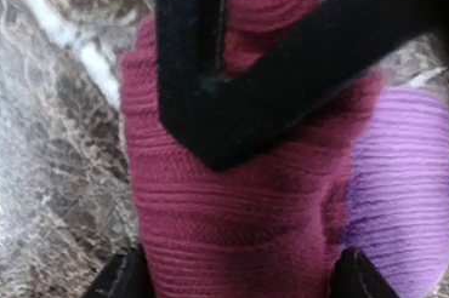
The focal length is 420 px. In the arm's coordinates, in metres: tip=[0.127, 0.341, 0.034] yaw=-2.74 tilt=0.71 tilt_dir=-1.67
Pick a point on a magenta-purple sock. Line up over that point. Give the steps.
Magenta-purple sock: at (402, 195)
Going straight down, the gripper lands at: (237, 266)
Error right in the picture ~ 0.050 m
Error up in the picture ~ 0.009 m
Picture right, in the arm's axes = (cos(yaw), sin(yaw)) = (cos(-2.74), sin(-2.74)) = (-0.920, -0.391)
Picture up, in the arm's axes = (-sin(yaw), cos(yaw)) = (0.391, -0.920)
Move = error right * picture right + error up * picture up = 0.050 * (-0.920, -0.391) + 0.009 * (0.391, -0.920) = (-0.042, -0.028) m
Goal = tip + move = (0.127, 0.341) + (-0.042, -0.028) = (0.085, 0.313) m
Length of the move = sqrt((-0.042)**2 + (-0.028)**2) = 0.050 m
Lined up to begin with (within 0.02 m)? 0.050 >= 0.02, so no
